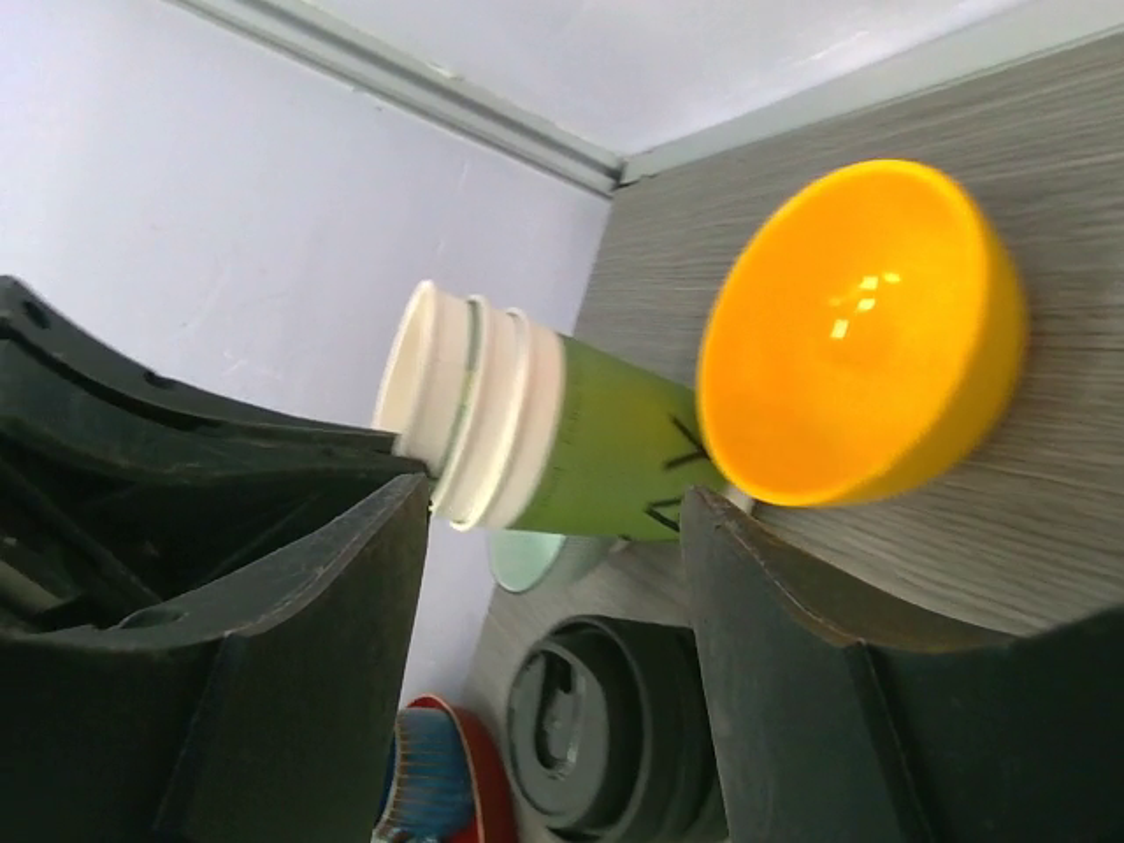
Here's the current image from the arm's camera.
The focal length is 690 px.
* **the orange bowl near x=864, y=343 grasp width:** 0.108 m
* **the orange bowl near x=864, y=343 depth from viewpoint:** 0.241 m
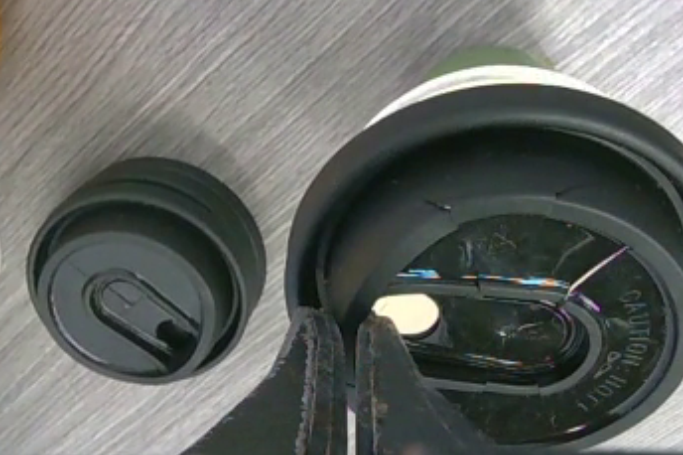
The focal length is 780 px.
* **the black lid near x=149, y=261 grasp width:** 0.090 m
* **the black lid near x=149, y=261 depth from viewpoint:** 0.288 m
